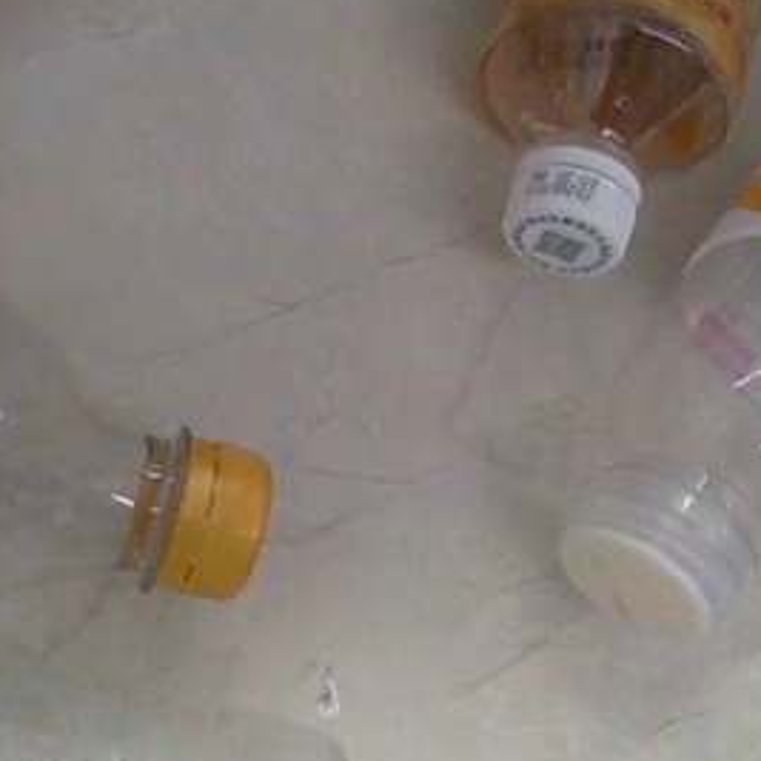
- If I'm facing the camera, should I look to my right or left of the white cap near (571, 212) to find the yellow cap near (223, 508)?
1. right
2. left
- 1.
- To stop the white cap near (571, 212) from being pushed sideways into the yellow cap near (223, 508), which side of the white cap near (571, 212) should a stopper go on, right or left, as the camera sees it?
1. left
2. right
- 1.
